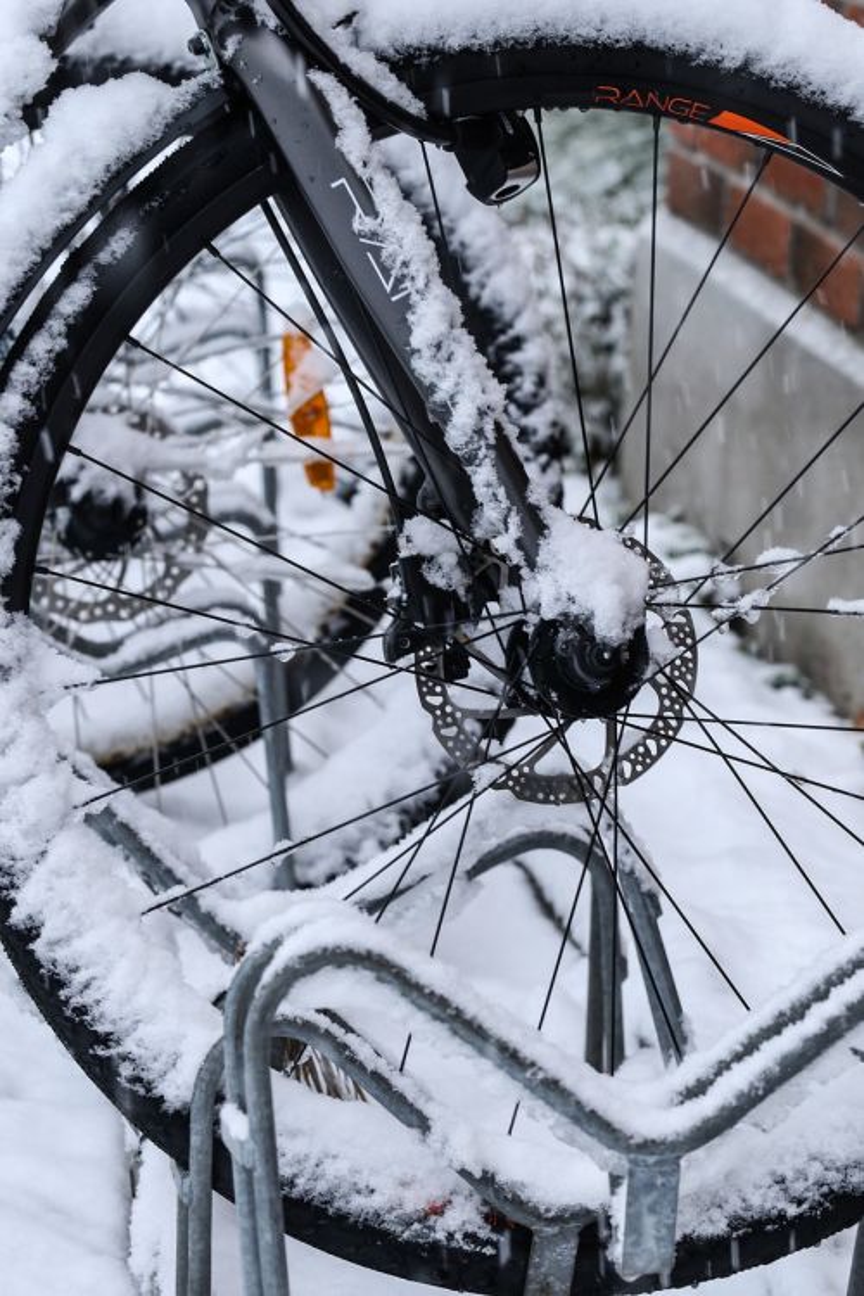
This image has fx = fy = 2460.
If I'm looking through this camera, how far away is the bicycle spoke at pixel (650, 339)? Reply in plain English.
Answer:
The depth is 1.48 meters.
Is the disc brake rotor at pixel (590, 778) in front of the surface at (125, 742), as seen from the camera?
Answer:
Yes
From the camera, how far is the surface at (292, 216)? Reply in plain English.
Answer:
Approximately 1.35 meters.
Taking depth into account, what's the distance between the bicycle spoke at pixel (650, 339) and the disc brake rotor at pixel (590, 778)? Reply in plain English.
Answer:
~0.27 meters
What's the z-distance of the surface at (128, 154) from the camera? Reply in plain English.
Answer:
I'd say 1.31 meters.
